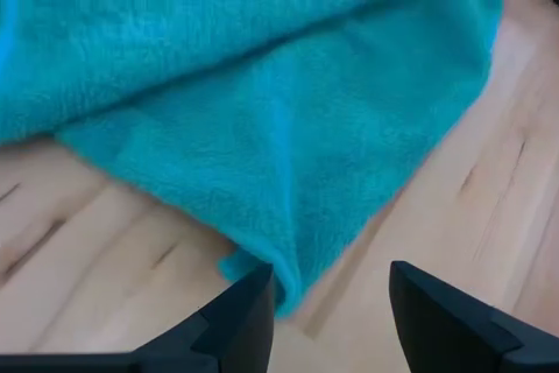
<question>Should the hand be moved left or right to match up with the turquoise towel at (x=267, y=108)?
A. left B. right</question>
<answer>A.</answer>
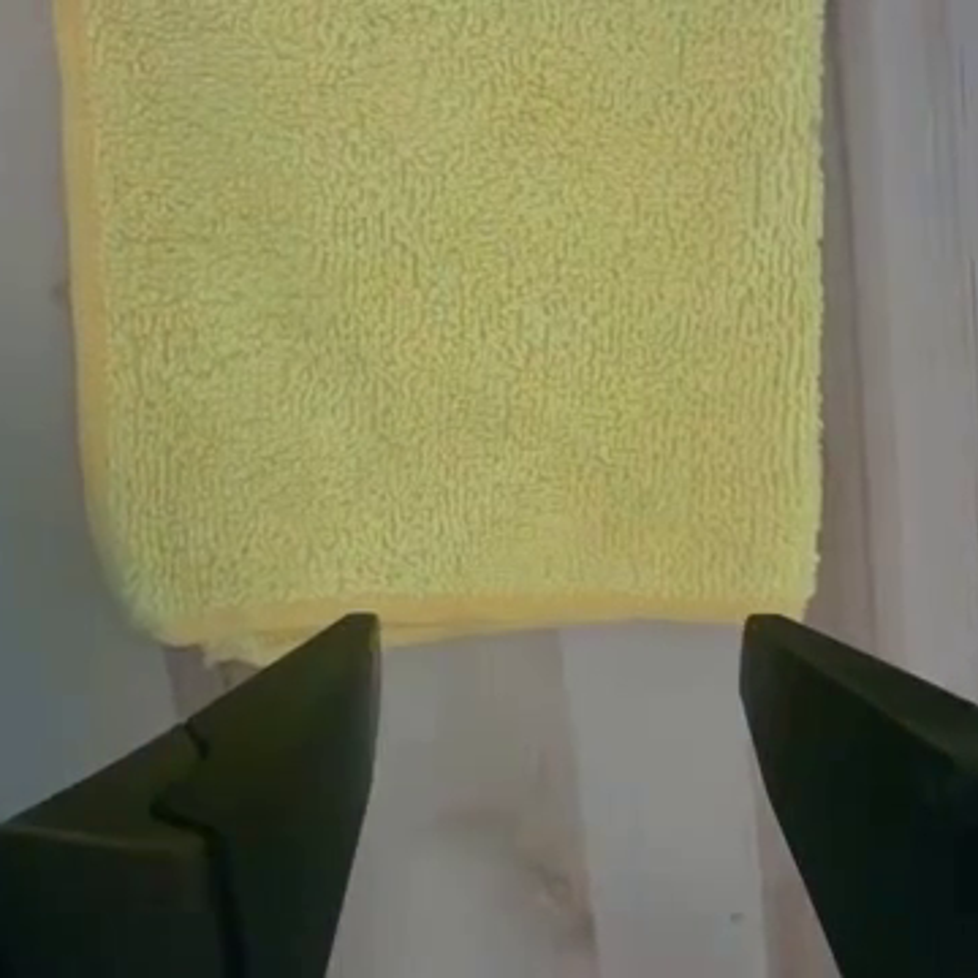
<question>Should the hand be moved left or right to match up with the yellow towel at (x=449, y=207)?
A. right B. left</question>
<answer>B.</answer>
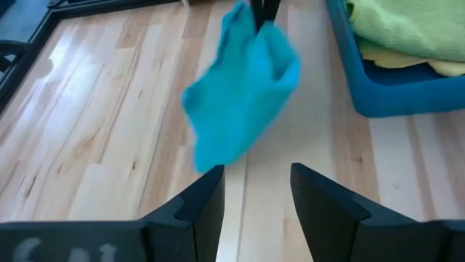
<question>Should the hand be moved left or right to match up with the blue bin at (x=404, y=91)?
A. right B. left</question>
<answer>A.</answer>
